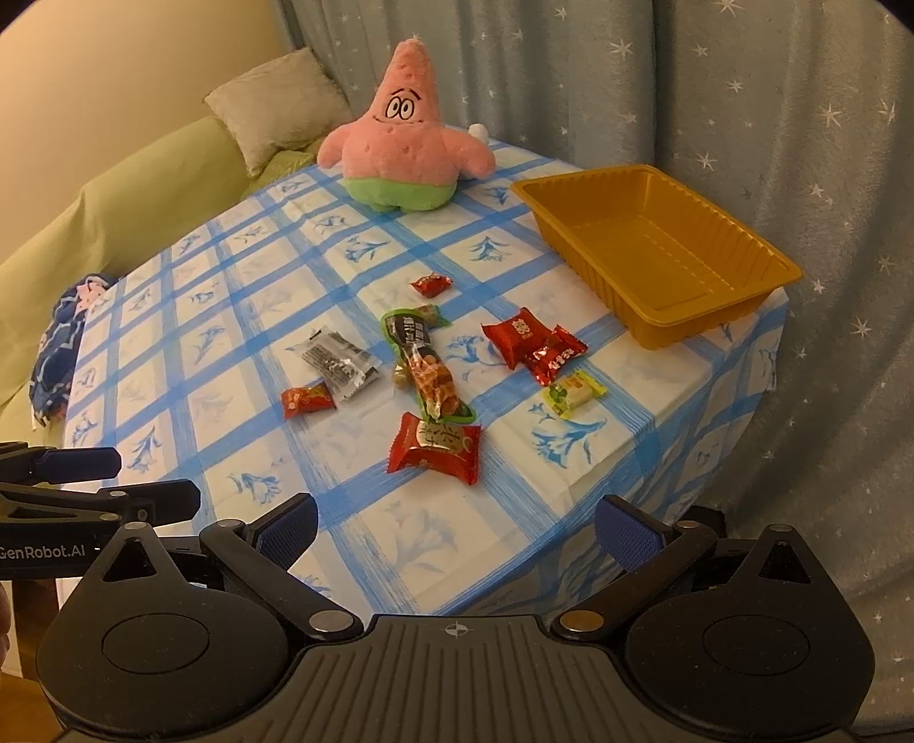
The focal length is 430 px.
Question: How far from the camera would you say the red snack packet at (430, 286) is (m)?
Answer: Close to 0.420 metres.

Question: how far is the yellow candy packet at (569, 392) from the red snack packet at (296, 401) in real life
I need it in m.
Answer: They're about 0.225 metres apart.

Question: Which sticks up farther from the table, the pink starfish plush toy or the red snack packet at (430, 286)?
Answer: The pink starfish plush toy is taller.

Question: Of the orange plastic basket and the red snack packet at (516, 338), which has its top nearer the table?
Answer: The red snack packet is less tall.

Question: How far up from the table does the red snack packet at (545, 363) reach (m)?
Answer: It stands 0.018 metres high.

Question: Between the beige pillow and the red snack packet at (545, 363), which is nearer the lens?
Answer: The red snack packet, it seems.

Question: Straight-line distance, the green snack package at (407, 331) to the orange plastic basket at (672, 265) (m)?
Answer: Roughly 0.309 metres.

